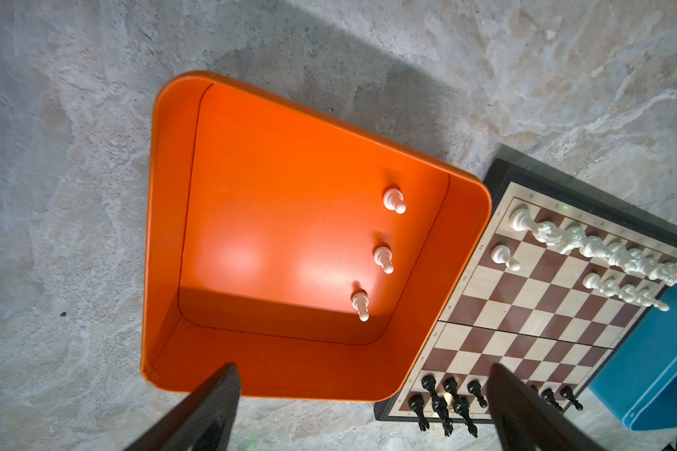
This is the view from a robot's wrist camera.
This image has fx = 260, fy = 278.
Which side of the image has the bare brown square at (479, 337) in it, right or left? Right.
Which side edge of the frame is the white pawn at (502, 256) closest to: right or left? Right.
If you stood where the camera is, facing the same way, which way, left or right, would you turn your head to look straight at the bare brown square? Right.
